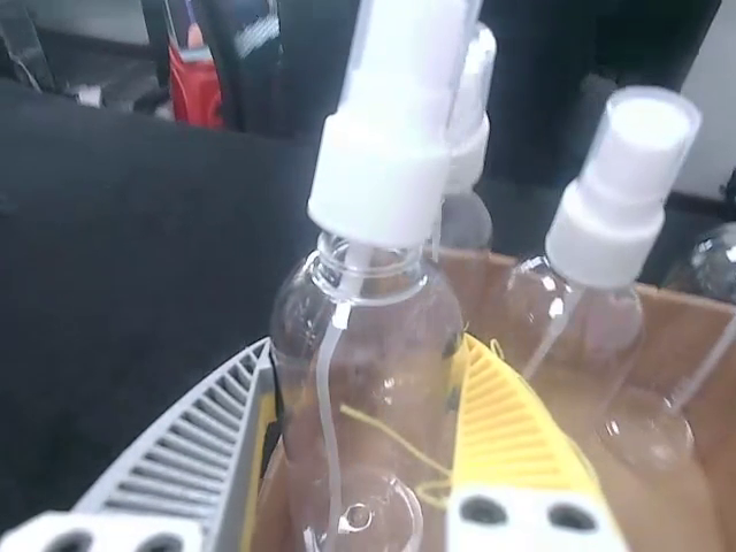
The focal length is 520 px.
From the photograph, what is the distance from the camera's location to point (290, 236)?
313 millimetres

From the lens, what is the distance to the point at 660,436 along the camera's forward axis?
21.1 cm

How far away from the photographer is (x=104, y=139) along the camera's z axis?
0.385 metres

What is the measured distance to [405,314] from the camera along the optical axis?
0.317 ft

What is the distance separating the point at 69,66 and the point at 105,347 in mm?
1622

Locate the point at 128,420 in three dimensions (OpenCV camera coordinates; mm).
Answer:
(-93, 62, 216)

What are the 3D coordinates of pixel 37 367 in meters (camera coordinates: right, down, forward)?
(-0.141, 0.044, 0.234)

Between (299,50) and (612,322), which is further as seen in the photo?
(299,50)

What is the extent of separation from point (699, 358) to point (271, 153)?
0.963 feet

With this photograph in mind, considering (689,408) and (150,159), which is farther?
(150,159)

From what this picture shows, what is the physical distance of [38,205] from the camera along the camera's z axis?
0.324 m

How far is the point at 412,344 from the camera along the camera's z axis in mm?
98

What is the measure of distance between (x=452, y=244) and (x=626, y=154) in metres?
0.066

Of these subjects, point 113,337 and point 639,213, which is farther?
point 113,337

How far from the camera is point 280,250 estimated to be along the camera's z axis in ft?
0.993

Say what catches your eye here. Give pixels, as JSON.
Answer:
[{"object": "capped bottle", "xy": [358, 288]}]

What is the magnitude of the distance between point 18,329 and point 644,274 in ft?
1.095

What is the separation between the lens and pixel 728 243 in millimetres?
155
